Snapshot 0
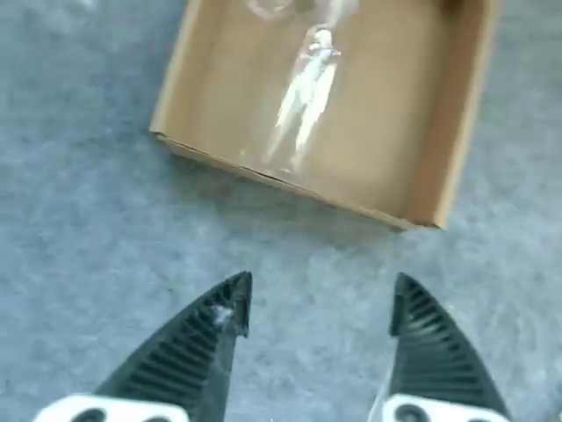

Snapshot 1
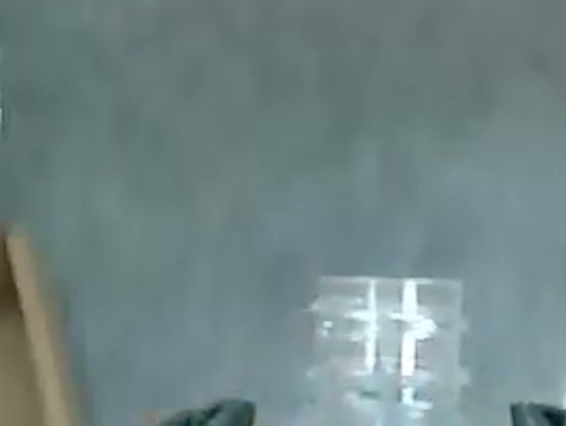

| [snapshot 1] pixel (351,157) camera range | 14 inches |
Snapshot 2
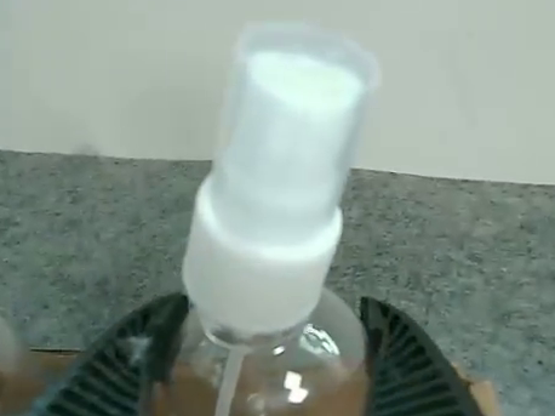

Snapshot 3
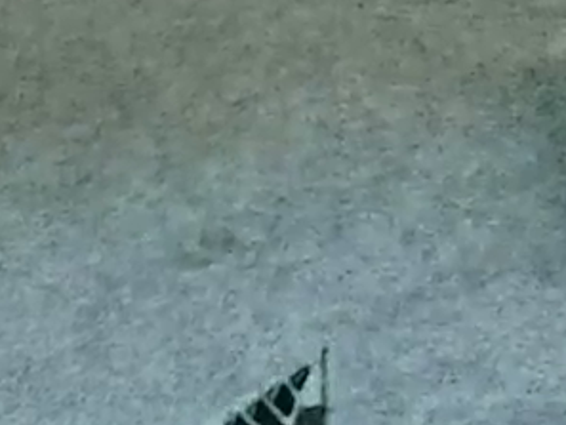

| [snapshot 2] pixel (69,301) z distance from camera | 9 inches |
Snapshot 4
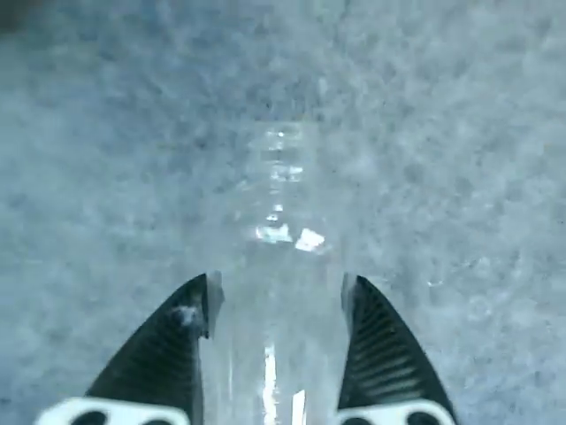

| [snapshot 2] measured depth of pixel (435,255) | 10 inches |
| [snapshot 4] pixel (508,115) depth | 6 inches |
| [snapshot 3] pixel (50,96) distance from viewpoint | 16 inches |
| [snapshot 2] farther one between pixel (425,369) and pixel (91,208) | Pixel (91,208) |
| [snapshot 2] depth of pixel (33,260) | 10 inches |
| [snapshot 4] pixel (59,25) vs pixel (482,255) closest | Pixel (59,25) |
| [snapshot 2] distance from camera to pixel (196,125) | 11 inches |
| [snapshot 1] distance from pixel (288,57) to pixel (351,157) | 2 inches |
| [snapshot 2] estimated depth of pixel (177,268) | 10 inches |
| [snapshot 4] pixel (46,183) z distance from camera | 6 inches |
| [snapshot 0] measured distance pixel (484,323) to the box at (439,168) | 4 inches |
